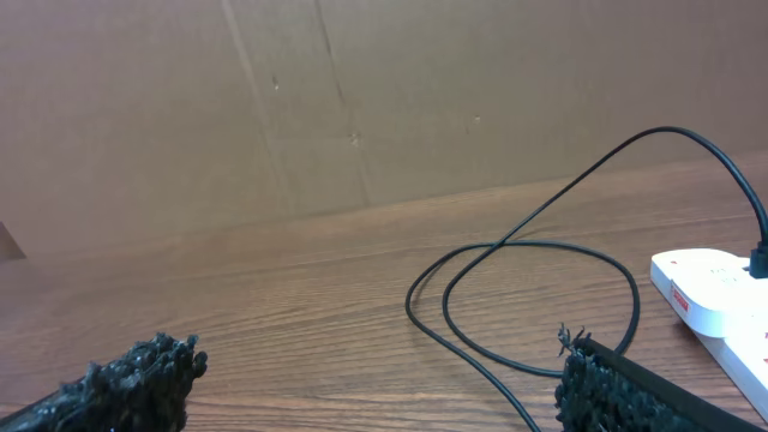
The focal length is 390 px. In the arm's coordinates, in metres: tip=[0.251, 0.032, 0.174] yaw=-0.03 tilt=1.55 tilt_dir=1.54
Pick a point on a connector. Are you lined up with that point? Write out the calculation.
Connector: pixel (759, 259)
Where the gripper would land if it went straight down: below the picture
Gap right in the picture: about 0.222 m
Gap up in the picture: about 0.142 m
Picture right, in the arm's axes = (cos(yaw), sin(yaw)) = (cos(-0.03), sin(-0.03)) = (1.000, -0.030)
Picture up, in the arm's axes = (-sin(yaw), cos(yaw)) = (0.030, 1.000)
Move = gap right * picture right + gap up * picture up = 0.222 * (1.000, -0.030) + 0.142 * (0.030, 1.000) = (0.226, 0.135) m
Target = tip + move = (0.251, 0.032) + (0.226, 0.135) = (0.477, 0.167) m
Distance to move = sqrt(0.226^2 + 0.135^2) = 0.263 m
Lined up (within 0.02 m)? 0.263 >= 0.02, so no
